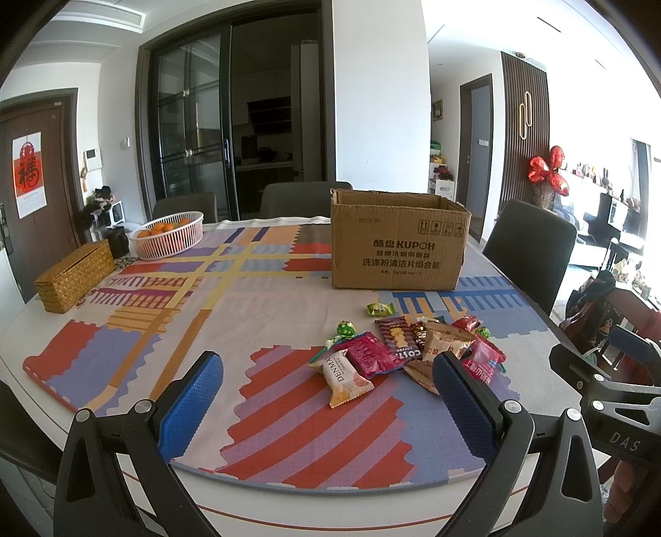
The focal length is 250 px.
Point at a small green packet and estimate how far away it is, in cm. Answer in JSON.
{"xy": [379, 308], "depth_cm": 37.2}
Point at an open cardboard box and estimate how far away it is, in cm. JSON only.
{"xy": [398, 243], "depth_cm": 39.1}
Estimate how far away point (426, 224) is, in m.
0.369
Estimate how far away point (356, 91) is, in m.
1.198
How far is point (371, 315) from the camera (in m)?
0.380
